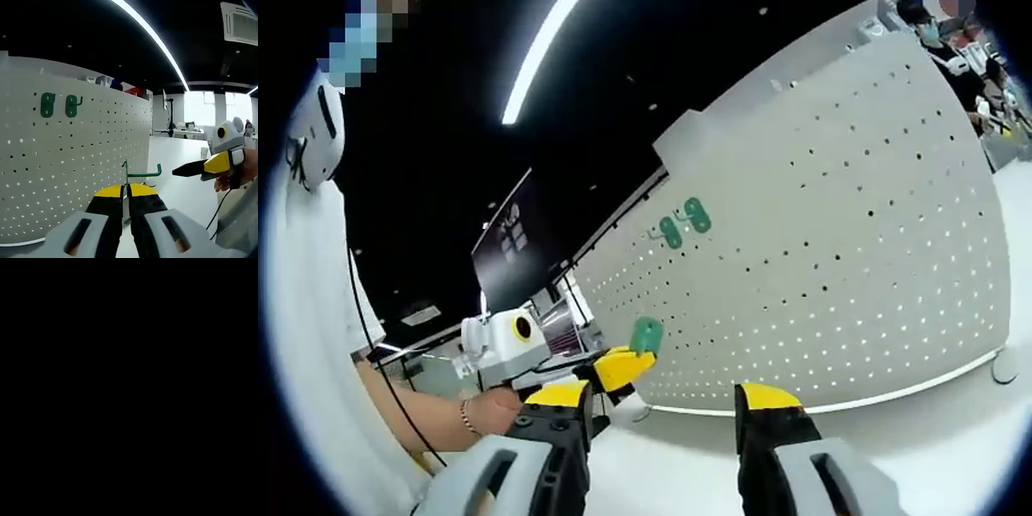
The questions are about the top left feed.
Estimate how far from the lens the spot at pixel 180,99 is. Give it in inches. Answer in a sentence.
From the viewpoint of this photo, the spot at pixel 180,99 is 202.1 inches away.
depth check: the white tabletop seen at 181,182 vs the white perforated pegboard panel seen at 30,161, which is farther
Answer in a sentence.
Of the white tabletop seen at 181,182 and the white perforated pegboard panel seen at 30,161, the one farther from the camera is the white tabletop.
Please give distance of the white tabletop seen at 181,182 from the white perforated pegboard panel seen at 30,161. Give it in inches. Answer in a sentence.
As the crow flies, the white tabletop seen at 181,182 to the white perforated pegboard panel seen at 30,161 is 22.7 inches.
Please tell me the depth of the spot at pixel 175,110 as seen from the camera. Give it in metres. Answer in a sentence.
The spot at pixel 175,110 has a depth from the camera of 5.245 metres.
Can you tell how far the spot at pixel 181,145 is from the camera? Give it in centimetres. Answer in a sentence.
From the viewpoint of this photo, the spot at pixel 181,145 is 129.6 centimetres away.
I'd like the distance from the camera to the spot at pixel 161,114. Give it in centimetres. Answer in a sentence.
The distance from the camera to the spot at pixel 161,114 is 536.1 centimetres.
